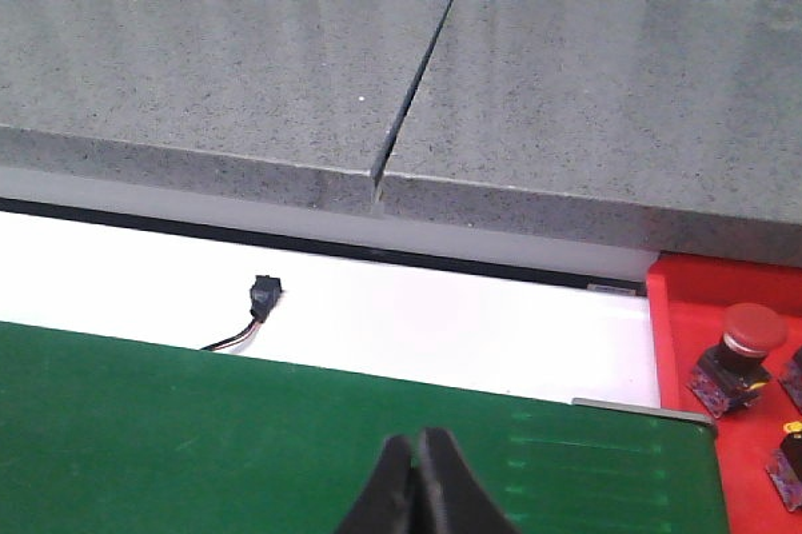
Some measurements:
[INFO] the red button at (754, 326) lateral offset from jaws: Right: 20.4 centimeters.
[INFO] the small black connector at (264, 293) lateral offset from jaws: Left: 12.0 centimeters.
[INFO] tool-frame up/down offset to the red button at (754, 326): Down: 8.2 centimeters.
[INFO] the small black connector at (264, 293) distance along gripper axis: 38.5 centimeters.
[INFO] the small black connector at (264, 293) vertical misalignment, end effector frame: Down: 10.0 centimeters.
